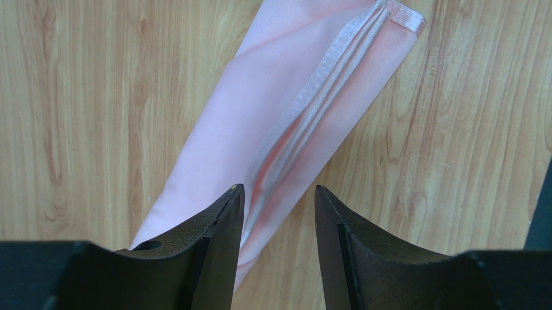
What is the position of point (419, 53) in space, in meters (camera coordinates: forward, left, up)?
(0.155, -0.079, 0.056)

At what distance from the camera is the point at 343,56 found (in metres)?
0.151

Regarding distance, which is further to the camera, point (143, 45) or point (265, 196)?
point (143, 45)

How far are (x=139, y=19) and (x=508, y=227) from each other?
0.275 metres

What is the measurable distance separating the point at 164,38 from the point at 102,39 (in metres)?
0.060

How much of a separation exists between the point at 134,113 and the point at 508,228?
0.260 metres

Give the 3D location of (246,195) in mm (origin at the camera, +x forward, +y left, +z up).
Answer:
(175, 18, -25)

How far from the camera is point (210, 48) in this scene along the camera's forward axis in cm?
19.6

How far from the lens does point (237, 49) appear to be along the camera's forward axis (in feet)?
0.622

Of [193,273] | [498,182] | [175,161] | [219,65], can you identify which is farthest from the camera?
[175,161]

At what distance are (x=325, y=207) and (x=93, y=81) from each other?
0.727 ft

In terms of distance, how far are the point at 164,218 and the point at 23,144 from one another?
0.181 m

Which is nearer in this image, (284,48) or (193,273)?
(193,273)

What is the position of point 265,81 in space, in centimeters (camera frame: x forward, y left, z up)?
(17.5, 0.6, 4.5)

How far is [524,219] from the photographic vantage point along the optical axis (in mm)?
149

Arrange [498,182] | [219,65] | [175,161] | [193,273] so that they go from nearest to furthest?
1. [193,273]
2. [498,182]
3. [219,65]
4. [175,161]

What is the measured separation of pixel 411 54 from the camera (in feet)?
0.512

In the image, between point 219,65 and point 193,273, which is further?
point 219,65

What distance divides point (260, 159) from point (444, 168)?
105mm

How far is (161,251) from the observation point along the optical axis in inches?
2.67

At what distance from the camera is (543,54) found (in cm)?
13.7

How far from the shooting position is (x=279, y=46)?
6.66 inches

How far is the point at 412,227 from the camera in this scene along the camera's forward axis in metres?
0.169
